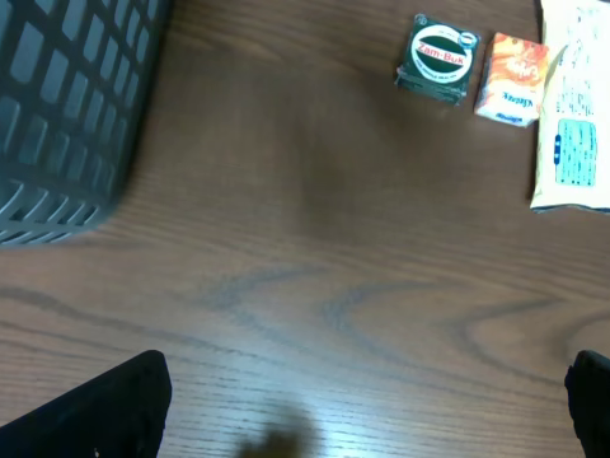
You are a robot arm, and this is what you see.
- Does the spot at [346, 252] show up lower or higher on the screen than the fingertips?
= higher
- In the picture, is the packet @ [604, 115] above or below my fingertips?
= above
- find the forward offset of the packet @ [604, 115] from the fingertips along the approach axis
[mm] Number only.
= 301
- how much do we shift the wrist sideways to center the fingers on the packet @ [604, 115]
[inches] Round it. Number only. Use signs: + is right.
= +8
